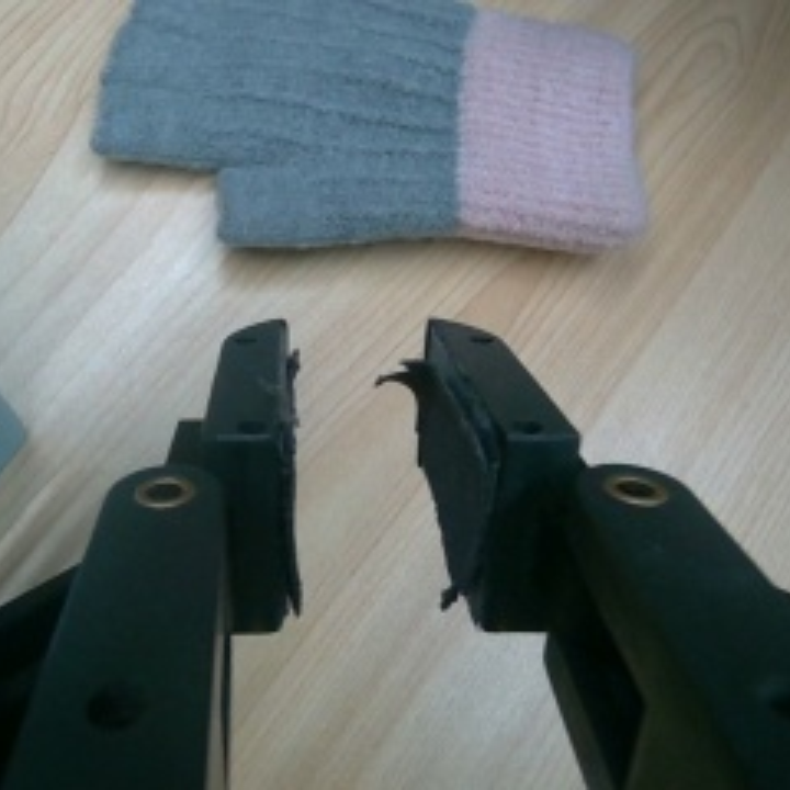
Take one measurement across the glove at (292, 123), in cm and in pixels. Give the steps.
Actual span ~ 15.6 cm
Opposite edges: (97, 121), (633, 128)
Span in pixels = sqrt((633 - 97)**2 + (128 - 121)**2) = 536 px
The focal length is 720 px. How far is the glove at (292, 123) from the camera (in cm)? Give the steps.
Depth = focal length * actual span / span in pixels = 720 * 15.6 / 536 = 21.0 cm
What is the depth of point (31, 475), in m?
0.175
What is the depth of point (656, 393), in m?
0.195
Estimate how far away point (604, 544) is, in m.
0.067
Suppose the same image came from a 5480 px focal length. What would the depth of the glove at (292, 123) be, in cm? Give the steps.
Depth = focal length * actual span / span in pixels = 5480 * 15.6 / 536 = 159.5 cm
